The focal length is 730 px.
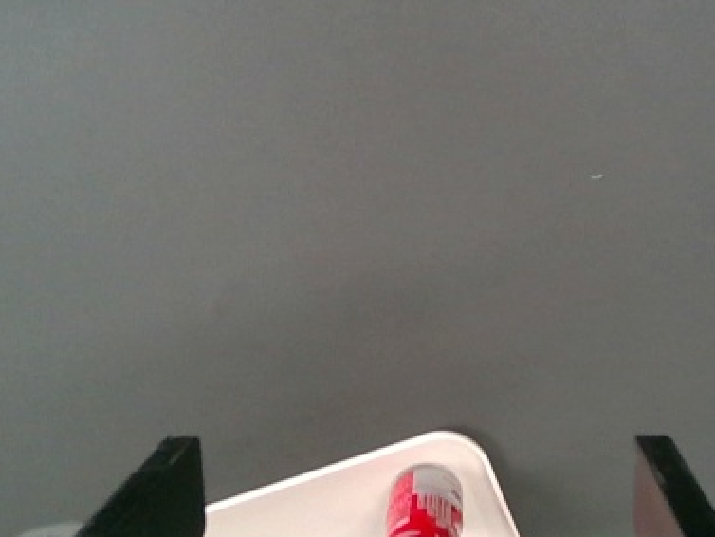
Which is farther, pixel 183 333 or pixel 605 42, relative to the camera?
pixel 183 333

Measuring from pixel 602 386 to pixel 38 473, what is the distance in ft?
1.321

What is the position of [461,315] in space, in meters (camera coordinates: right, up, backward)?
(0.071, -0.032, -0.494)

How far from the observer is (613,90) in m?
0.437

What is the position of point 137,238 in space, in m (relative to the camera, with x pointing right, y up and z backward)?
(-0.143, 0.021, -0.505)

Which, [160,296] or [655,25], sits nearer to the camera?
[655,25]

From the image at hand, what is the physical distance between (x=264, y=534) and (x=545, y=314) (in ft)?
0.850

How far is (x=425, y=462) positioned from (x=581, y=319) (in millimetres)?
150

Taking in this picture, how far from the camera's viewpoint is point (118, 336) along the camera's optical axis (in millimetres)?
527

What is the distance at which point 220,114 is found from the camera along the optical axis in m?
0.473

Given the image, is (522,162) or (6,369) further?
(6,369)

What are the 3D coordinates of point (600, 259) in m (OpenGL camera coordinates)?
(0.161, 0.006, -0.471)

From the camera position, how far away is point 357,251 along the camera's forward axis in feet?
1.604

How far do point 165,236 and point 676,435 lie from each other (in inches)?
14.80

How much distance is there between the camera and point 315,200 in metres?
0.482

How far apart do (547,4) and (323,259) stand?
0.218 metres

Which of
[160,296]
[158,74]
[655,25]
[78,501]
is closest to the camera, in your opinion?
[655,25]

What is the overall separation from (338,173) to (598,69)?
178 millimetres

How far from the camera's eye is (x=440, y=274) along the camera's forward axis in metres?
0.487

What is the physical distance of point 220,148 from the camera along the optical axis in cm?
47.9

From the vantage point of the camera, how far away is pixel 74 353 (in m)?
0.535

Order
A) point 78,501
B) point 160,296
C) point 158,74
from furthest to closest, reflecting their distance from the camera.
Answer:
point 78,501
point 160,296
point 158,74

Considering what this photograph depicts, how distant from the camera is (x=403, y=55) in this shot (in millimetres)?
447
